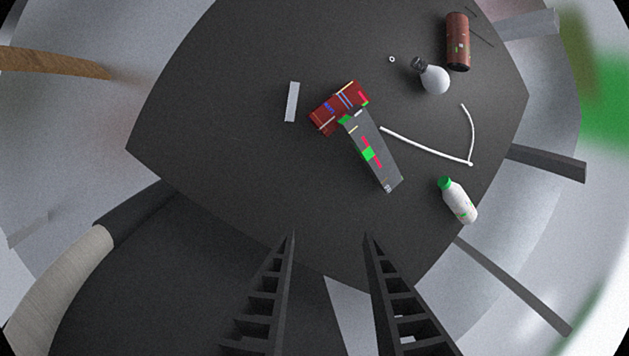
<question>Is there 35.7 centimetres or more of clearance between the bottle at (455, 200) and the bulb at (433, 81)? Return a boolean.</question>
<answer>false</answer>
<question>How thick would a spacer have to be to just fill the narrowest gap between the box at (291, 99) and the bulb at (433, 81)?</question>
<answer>20.8 centimetres</answer>
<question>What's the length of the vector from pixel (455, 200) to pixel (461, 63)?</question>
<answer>29.0 centimetres</answer>
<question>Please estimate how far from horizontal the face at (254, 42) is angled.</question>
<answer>0 degrees</answer>
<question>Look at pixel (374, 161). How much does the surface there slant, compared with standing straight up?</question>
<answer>73 degrees</answer>
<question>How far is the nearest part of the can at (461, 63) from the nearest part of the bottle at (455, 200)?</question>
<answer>23.4 centimetres</answer>
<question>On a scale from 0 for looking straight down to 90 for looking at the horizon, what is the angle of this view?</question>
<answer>18 degrees</answer>
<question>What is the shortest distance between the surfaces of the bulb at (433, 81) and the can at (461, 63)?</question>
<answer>3.5 centimetres</answer>
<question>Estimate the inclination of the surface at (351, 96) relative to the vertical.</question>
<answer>90 degrees</answer>
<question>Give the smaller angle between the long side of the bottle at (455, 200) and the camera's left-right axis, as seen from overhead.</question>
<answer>39 degrees</answer>
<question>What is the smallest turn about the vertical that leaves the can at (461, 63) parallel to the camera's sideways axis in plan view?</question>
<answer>84 degrees</answer>
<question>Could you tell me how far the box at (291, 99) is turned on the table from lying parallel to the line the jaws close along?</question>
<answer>83 degrees</answer>
